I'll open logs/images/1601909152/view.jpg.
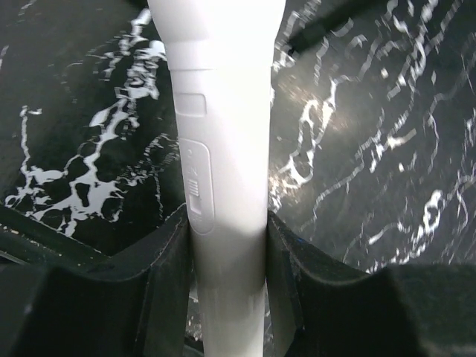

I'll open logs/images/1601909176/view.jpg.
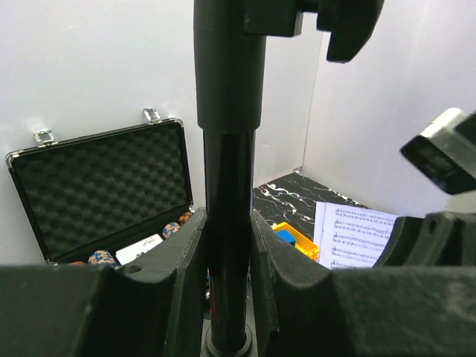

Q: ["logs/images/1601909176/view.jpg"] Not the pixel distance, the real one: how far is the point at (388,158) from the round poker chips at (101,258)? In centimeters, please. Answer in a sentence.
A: The distance is about 65.9 cm.
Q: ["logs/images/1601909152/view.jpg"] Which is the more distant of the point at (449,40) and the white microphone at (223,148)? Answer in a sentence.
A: It would be the point at (449,40).
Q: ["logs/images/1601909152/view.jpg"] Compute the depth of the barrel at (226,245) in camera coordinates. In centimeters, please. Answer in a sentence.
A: It's roughly 11.5 cm from the lens.
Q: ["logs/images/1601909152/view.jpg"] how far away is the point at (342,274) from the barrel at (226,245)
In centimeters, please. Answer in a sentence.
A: They're about 5.4 cm apart.
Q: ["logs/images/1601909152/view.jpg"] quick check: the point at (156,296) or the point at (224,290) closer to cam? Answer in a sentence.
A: That's the point at (156,296).
